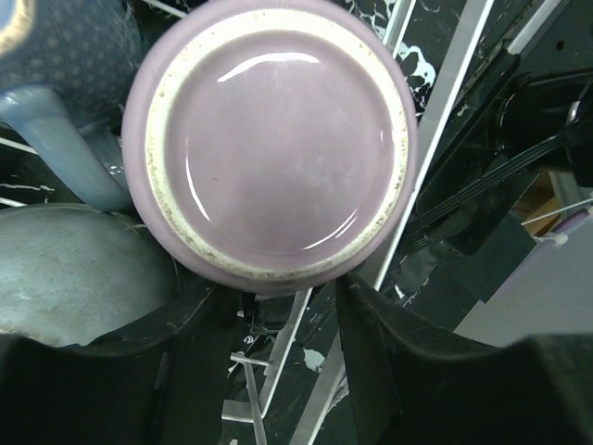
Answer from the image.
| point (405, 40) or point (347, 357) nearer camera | point (347, 357) |
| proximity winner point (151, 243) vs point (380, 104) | point (380, 104) |
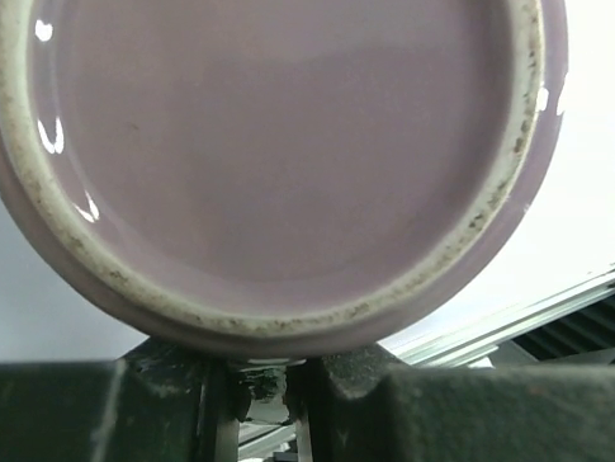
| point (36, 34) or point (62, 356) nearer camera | point (36, 34) |
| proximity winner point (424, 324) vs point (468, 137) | point (468, 137) |
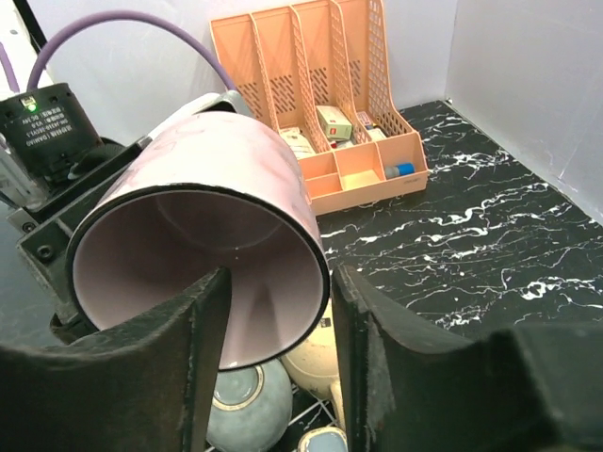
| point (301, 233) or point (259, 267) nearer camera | point (301, 233) |
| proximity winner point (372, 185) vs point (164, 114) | point (372, 185) |
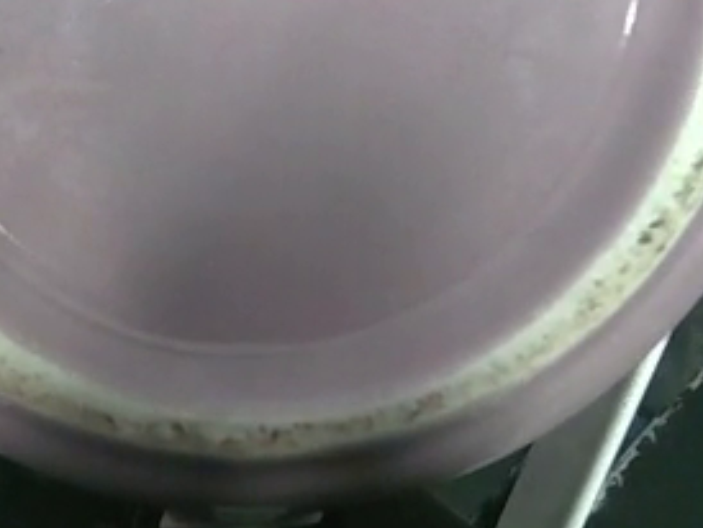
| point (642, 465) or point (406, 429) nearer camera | point (406, 429) |
